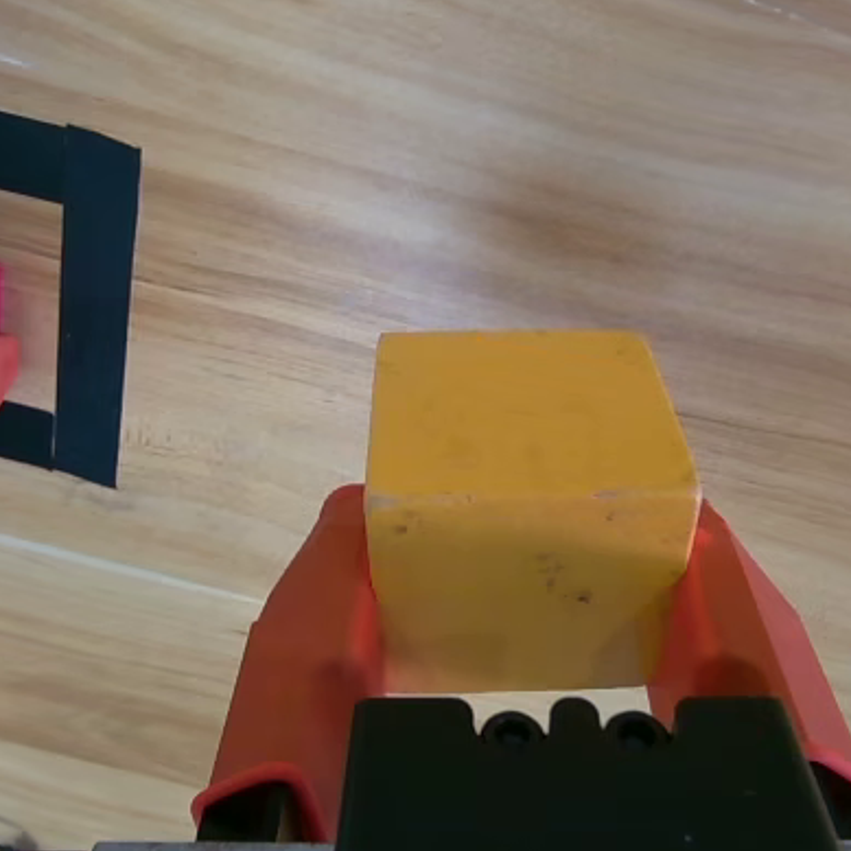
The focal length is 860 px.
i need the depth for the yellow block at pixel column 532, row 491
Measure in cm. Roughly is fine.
The camera is 11 centimeters from the yellow block at pixel column 532, row 491.
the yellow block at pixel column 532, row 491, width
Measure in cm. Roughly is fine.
Looks like 4 centimeters.
